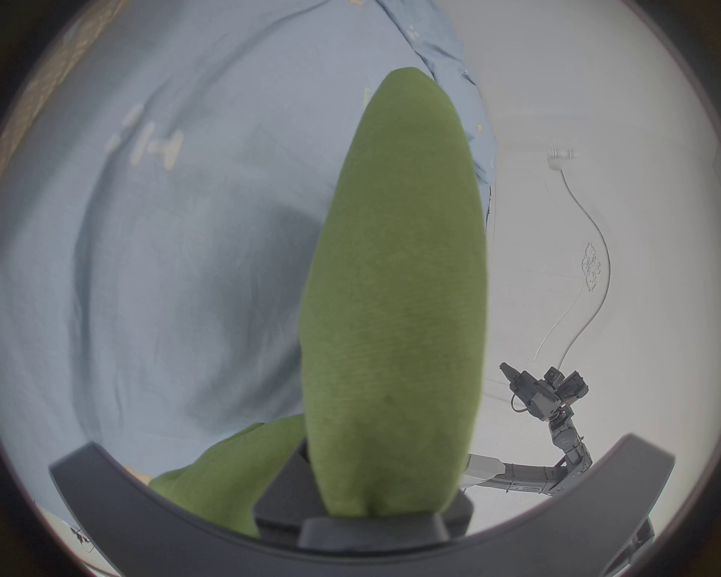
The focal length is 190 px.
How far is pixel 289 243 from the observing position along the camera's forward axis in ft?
0.485

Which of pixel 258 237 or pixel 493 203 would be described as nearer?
pixel 258 237

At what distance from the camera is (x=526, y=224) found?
2.552 ft

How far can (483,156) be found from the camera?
55.3 cm

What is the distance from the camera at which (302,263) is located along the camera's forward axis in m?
0.159

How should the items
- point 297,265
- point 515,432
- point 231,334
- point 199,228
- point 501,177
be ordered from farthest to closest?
point 501,177 > point 515,432 > point 297,265 > point 231,334 > point 199,228

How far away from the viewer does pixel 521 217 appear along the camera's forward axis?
0.799m

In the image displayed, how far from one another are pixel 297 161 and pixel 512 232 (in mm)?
1094

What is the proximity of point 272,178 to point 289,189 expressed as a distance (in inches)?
0.65

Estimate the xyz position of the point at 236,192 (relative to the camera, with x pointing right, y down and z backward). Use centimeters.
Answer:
(-8.3, -6.5, -10.9)

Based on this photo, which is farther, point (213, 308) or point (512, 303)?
point (512, 303)

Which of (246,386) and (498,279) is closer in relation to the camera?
(246,386)

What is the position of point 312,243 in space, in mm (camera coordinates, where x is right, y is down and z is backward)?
(-41, -39, -164)

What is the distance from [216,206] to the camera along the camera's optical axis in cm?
10.2

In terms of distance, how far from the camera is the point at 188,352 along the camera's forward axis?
0.099 m

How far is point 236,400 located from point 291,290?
0.102 m

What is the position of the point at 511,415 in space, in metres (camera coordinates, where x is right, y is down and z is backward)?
(0.694, 0.582, -0.653)

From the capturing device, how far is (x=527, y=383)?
29.6 cm

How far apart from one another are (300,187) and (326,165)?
0.123ft

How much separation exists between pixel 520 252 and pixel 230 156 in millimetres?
1112

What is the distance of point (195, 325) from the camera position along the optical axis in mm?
102

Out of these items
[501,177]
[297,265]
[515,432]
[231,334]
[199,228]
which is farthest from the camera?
[501,177]

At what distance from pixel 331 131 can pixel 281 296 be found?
0.162 m
